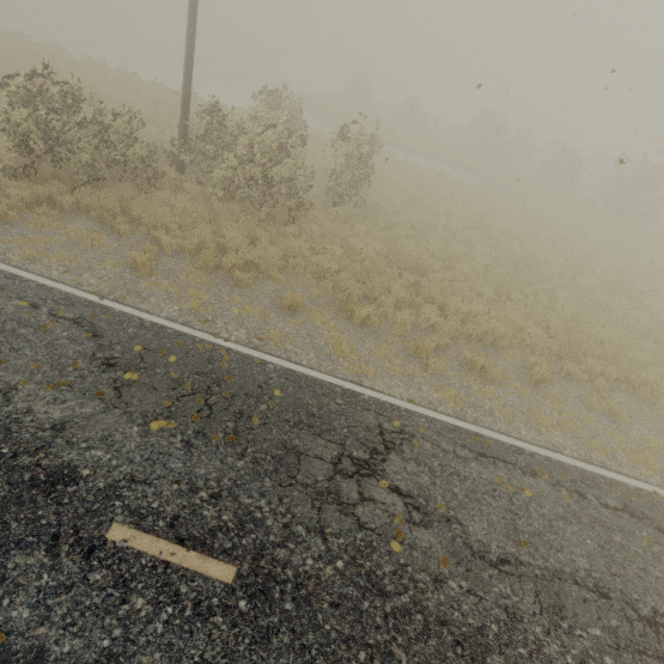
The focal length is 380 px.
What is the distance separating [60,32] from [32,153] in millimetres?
31727

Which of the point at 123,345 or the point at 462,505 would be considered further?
the point at 123,345

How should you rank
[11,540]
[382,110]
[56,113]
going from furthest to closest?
[382,110] → [56,113] → [11,540]

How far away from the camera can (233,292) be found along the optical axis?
8.77 m

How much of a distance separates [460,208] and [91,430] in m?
16.3

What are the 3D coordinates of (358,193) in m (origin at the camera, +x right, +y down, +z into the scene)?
(0.92, -4.97, 13.85)

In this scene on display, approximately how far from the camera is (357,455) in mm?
5925

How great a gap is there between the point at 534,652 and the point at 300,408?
4.19 metres

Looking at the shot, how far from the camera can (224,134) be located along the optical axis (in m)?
12.2

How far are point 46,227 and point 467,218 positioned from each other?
14.7m

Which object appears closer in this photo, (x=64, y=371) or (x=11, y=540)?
(x=11, y=540)

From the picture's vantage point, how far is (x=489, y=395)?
820 centimetres

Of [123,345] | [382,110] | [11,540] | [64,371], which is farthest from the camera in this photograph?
[382,110]

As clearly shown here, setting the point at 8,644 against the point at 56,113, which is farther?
the point at 56,113

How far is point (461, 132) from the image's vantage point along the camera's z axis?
114 ft

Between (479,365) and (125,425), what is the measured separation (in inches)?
276

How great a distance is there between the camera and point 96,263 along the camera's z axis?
327 inches

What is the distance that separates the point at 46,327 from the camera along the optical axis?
246 inches

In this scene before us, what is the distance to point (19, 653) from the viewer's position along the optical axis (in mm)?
3287

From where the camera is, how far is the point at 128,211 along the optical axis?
10229 millimetres

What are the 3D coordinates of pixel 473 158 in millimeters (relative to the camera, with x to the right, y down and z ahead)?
(9798, -12095, 27370)

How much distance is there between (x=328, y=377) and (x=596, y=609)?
4916 millimetres
